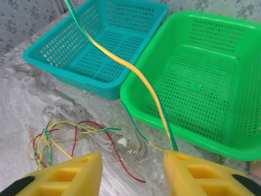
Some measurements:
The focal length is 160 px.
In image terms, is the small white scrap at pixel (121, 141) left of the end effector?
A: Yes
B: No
A
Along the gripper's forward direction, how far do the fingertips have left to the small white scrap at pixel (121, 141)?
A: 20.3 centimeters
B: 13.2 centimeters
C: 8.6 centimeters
A
